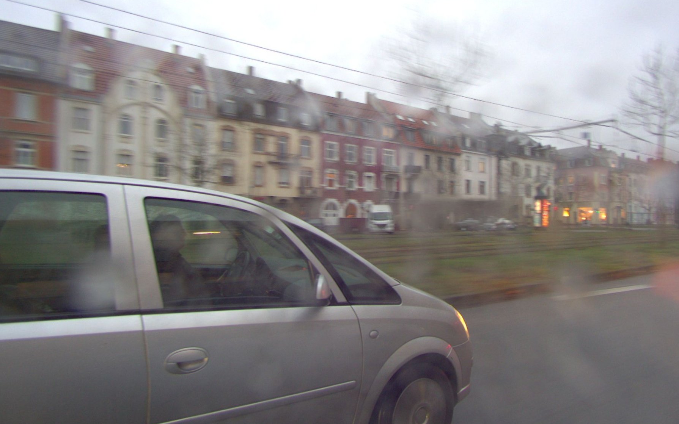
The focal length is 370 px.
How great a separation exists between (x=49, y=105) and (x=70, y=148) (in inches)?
133

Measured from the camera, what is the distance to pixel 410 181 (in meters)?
50.8

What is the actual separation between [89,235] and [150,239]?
0.76 feet

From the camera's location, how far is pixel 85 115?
31.0 m

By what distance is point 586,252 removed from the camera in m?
12.2

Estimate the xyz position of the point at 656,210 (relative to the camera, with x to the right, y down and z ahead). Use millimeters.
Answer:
(12841, -44, 15013)

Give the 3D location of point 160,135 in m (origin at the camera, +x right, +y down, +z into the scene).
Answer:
(-16.22, -6.65, 33.93)

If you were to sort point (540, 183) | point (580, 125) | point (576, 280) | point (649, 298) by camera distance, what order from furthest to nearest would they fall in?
point (540, 183) → point (580, 125) → point (576, 280) → point (649, 298)

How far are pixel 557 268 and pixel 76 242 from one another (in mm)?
9751

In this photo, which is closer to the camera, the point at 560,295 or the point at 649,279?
the point at 560,295

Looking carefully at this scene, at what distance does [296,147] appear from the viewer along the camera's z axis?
1622 inches

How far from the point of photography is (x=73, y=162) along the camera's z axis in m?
30.7

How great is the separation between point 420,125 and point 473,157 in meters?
54.1

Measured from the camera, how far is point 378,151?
47.3 meters

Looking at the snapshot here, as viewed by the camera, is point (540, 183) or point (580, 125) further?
point (540, 183)

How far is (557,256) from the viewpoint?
11233 millimetres

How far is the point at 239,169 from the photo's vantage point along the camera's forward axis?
37660 millimetres

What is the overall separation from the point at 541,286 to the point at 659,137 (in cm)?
1252

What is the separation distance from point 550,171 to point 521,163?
3599cm

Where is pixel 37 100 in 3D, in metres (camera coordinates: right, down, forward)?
(-23.42, -8.30, 29.19)

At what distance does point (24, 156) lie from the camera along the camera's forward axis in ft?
95.0

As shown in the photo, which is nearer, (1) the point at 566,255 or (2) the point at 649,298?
(2) the point at 649,298

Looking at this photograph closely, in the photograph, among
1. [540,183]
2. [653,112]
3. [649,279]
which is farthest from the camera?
[540,183]
